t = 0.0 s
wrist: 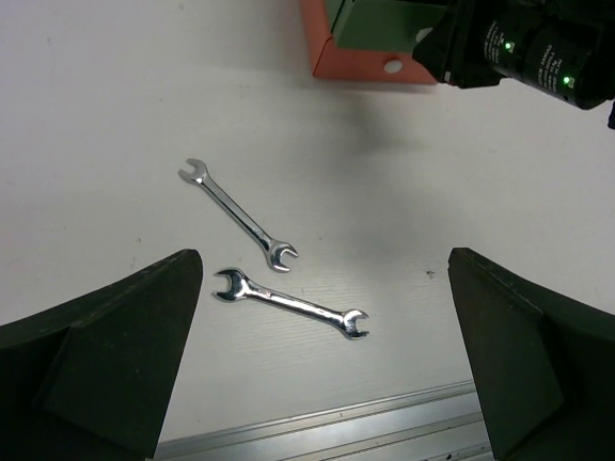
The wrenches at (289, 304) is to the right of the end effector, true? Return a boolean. false
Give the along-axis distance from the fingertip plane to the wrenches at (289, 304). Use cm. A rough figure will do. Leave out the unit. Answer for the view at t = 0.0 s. 10
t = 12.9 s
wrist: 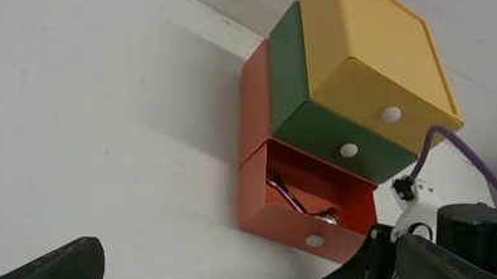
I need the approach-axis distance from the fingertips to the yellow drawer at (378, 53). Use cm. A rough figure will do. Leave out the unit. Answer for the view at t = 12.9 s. 38
